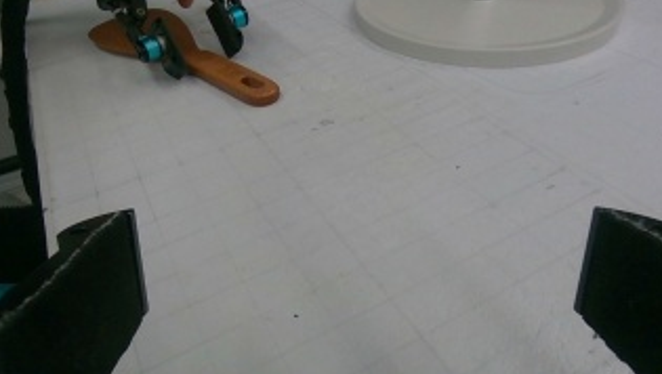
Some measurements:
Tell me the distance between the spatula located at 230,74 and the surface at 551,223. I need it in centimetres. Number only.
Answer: 21.7
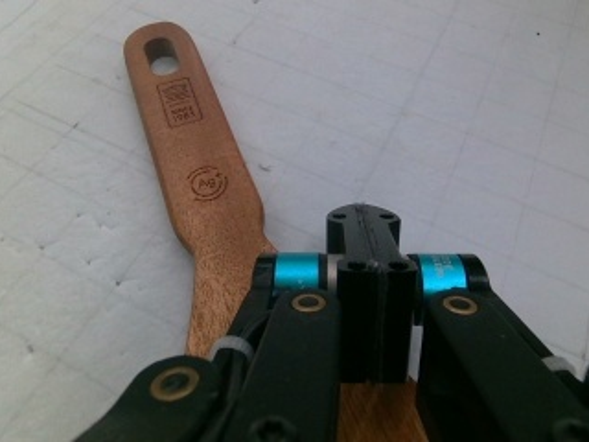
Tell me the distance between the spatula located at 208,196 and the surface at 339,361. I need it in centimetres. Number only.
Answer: 7.2
